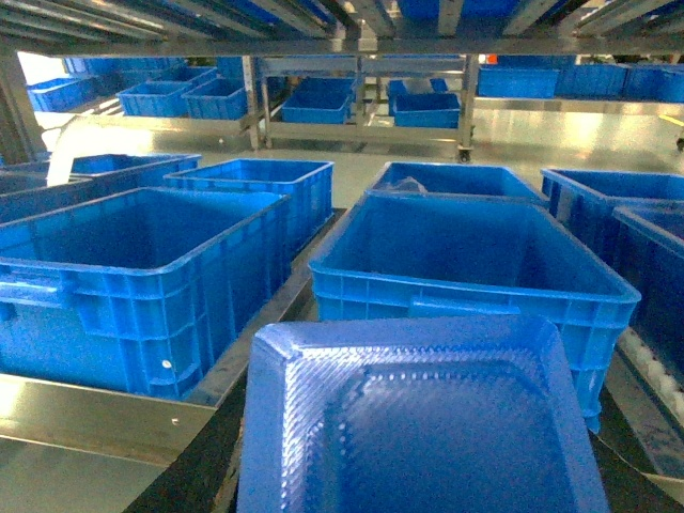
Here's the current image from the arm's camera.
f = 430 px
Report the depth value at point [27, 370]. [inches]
20.2 in or so.
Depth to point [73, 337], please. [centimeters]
Approximately 47.4 cm.
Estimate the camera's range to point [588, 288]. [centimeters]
I'd say 49.4 cm.
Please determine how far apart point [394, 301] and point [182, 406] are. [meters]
Somewhere around 0.255 m.
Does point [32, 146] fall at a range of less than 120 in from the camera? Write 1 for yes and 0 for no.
1
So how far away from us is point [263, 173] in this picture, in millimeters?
Around 1326 mm.
